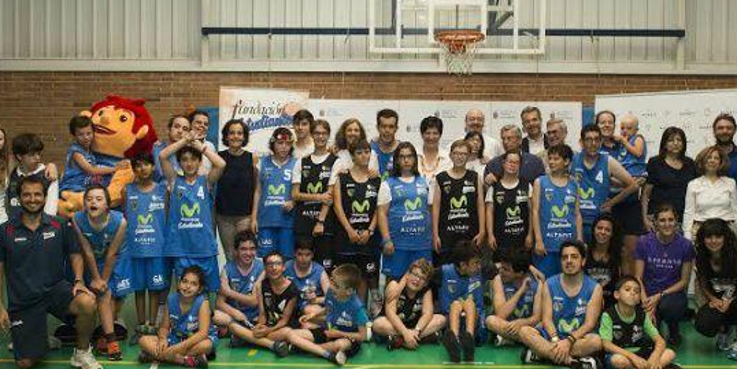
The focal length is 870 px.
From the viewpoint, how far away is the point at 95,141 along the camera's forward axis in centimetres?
770

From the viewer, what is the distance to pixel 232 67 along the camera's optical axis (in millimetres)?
11151

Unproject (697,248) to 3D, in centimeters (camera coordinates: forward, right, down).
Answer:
(651, 248, 48)

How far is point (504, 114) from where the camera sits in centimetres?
1104

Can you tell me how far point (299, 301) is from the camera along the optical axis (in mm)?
6662

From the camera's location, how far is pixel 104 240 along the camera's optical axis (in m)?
6.41

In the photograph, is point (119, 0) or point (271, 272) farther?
point (119, 0)

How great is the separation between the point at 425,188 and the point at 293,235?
1204 mm

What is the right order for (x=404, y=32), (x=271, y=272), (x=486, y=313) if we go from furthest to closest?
(x=404, y=32)
(x=486, y=313)
(x=271, y=272)

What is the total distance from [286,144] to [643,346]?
129 inches

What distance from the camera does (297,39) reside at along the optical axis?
11364 mm

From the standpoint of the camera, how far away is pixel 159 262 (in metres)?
6.79

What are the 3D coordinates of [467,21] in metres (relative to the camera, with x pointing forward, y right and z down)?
(10.81, 1.24, -2.03)

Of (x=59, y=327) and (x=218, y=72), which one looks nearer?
(x=59, y=327)

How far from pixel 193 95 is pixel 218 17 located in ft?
3.60

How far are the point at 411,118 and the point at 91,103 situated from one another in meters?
4.14

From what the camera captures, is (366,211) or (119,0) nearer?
(366,211)

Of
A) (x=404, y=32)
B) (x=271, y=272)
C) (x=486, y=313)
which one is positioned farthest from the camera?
(x=404, y=32)

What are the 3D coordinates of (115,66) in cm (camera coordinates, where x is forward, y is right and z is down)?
(1123, -326, -152)

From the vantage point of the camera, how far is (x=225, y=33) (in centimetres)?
1128

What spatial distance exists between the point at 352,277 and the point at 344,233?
29.8 inches

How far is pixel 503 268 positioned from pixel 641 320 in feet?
3.85

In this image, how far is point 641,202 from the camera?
7.57 metres
